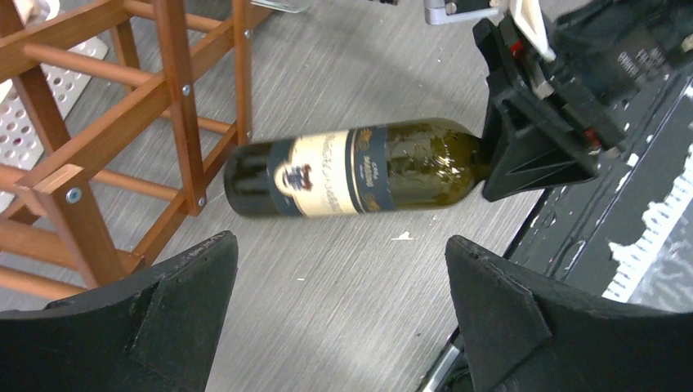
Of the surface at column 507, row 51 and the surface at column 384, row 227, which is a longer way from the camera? The surface at column 384, row 227
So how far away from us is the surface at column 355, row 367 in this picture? ~381 millimeters
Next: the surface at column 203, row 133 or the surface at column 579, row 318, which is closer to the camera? The surface at column 579, row 318
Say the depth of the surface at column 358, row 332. ~382 millimeters
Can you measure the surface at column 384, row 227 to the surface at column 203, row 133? ~228 millimeters
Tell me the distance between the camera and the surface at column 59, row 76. ~382 millimeters
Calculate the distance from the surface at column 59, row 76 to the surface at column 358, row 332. ~430 millimeters
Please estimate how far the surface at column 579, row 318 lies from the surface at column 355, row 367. ~357 millimeters
